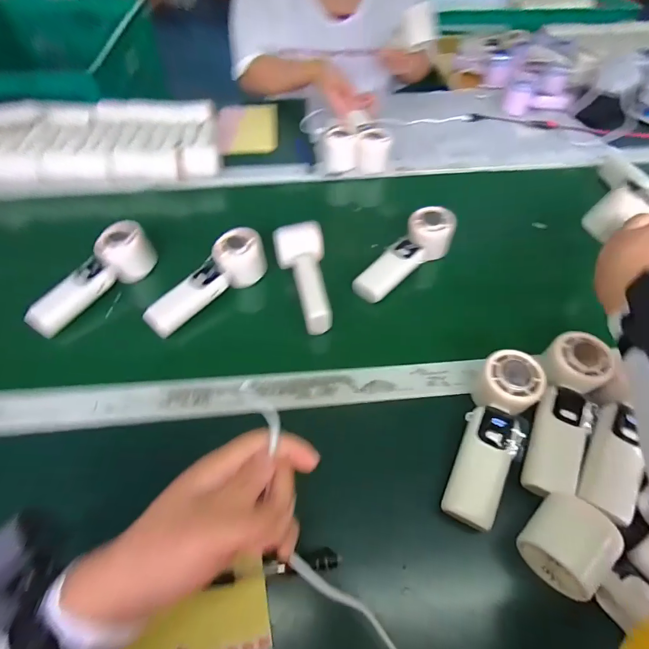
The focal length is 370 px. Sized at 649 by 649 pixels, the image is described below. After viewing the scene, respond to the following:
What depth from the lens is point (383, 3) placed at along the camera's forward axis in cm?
79.2

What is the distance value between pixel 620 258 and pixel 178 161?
627mm

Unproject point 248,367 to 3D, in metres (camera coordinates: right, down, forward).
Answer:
(-0.108, 0.061, 0.528)

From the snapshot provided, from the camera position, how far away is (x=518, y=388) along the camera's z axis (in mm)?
354

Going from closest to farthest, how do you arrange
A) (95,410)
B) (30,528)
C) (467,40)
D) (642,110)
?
1. (30,528)
2. (95,410)
3. (642,110)
4. (467,40)

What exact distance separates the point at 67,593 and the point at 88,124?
2.556 ft

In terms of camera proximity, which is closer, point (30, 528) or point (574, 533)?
point (30, 528)

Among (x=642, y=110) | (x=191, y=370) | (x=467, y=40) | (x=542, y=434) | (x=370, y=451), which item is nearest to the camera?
(x=542, y=434)

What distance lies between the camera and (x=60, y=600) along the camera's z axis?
208 millimetres

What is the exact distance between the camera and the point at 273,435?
25.1cm

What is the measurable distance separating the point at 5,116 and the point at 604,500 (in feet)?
3.46

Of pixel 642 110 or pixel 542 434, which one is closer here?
pixel 542 434

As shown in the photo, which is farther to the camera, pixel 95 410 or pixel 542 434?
pixel 95 410

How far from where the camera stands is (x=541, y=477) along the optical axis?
33.8 centimetres

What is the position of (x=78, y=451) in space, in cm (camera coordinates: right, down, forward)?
(-27.8, 14.3, 42.5)

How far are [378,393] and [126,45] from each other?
47.24 inches

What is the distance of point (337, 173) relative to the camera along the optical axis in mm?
682

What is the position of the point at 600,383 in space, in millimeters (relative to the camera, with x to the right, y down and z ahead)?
(269, 58, 365)

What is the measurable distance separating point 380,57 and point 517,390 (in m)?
0.72

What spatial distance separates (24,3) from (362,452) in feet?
5.18

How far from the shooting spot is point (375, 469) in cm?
58.1

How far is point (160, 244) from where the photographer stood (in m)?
0.59

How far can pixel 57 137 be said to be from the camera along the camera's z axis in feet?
2.18
